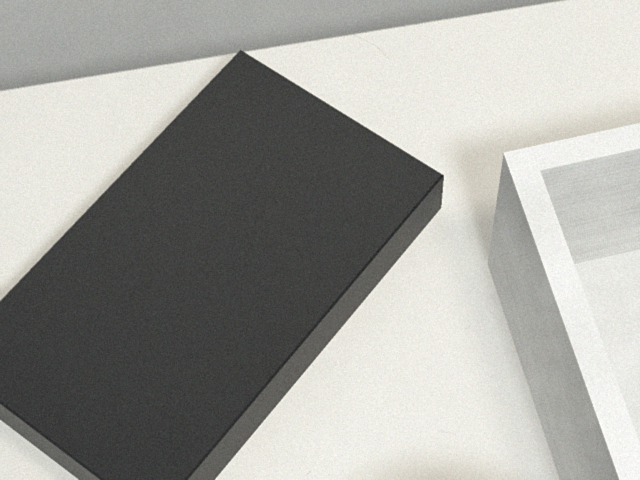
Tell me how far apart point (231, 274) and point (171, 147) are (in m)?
0.057

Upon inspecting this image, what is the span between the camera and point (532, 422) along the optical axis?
0.526 meters

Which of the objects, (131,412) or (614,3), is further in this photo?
(614,3)

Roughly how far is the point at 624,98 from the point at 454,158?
0.071 m

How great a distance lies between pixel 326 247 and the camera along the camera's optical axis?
0.534 metres

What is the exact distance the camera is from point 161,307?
52.4 centimetres

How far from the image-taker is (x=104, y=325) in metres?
0.521

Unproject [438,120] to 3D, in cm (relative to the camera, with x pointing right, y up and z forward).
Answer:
(4.5, 4.6, 58.8)

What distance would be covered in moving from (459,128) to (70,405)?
0.185 meters

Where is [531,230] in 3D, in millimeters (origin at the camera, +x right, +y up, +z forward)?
(66, 3, 477)

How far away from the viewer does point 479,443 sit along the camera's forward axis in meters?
0.523

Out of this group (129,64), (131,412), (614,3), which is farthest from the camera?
(129,64)

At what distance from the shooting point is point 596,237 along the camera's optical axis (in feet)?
1.764

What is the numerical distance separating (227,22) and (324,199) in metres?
0.203

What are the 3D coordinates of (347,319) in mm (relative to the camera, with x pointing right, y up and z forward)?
(10, -28, 545)

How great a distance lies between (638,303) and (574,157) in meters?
0.080

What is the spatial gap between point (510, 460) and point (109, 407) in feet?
0.446

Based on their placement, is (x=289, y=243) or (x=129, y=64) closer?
(x=289, y=243)

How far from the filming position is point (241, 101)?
565 millimetres

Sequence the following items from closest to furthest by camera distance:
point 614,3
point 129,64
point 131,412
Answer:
point 131,412
point 614,3
point 129,64

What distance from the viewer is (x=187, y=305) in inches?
20.63

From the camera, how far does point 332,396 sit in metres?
0.533

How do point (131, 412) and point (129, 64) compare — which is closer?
point (131, 412)
